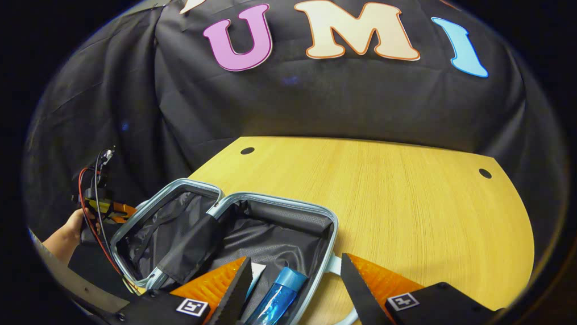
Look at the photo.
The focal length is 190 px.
### What's the z-distance of the pale blue suitcase @ x=294, y=205 from the camera? (Unit: cm) Use a full sentence.
The depth of the pale blue suitcase @ x=294, y=205 is 31.8 cm.

### The surface at x=363, y=97 and the surface at x=298, y=210: which one is nearer to the camera? Use a full sentence.
Between the surface at x=363, y=97 and the surface at x=298, y=210, the lens is nearest to the surface at x=298, y=210.

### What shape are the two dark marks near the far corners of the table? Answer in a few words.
Round or oval

### What depth does the camera see the wooden table @ x=419, y=200 at? (Unit: cm) Use a full sentence.
The camera is separated from the wooden table @ x=419, y=200 by 33.0 cm.

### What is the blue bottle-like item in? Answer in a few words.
The open suitcase

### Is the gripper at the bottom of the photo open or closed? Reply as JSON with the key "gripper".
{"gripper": "open"}

